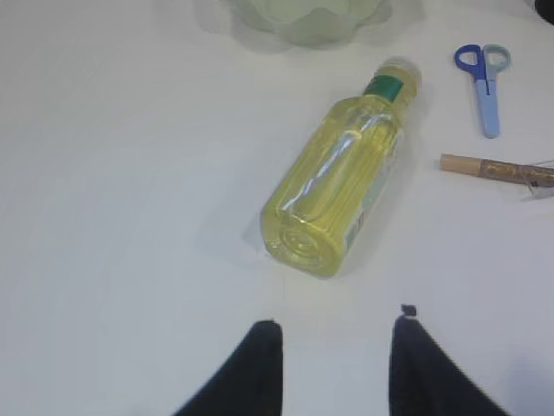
> tcp to the yellow-liquid plastic bottle at 315,214 along the approach axis, how far
[inches] A rough figure will do. Just the number.
9
> Is the yellow-liquid plastic bottle at 315,214 leftwards compared to the claw? (Y/N)
Y
